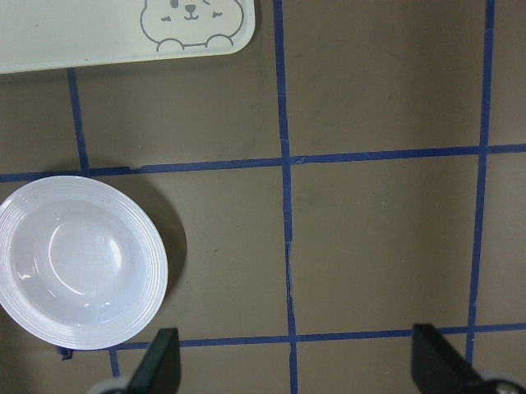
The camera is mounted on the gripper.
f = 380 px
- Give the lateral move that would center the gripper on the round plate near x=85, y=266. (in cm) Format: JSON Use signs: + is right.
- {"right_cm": -24.1}
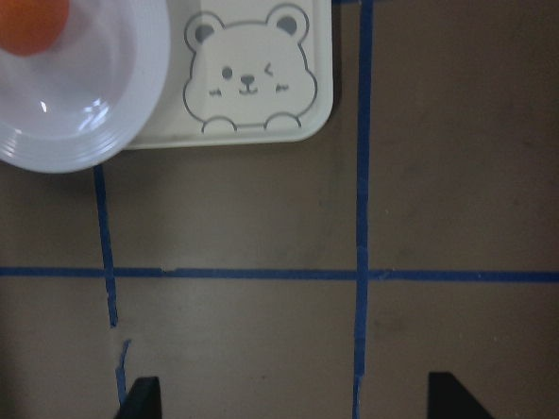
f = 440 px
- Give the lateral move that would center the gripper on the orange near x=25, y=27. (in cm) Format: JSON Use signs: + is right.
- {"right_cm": -19.2}
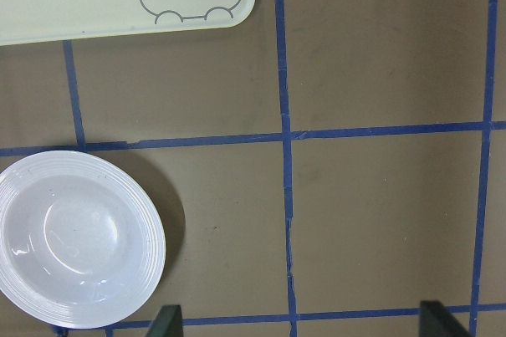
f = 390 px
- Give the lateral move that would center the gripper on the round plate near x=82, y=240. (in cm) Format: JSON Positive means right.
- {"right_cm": -24.5}
